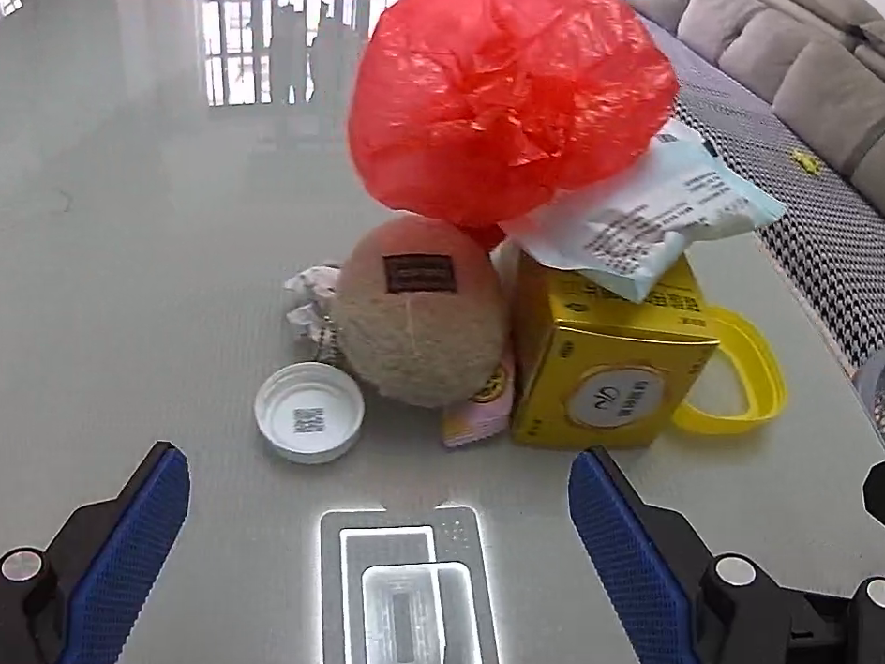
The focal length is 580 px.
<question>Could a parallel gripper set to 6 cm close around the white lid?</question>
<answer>Yes.</answer>
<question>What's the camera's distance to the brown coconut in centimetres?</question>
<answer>20.5 cm.</answer>
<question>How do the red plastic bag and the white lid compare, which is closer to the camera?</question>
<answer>The red plastic bag.</answer>
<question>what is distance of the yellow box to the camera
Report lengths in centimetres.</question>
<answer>19.3 cm.</answer>
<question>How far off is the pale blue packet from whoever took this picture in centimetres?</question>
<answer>18.8 cm.</answer>
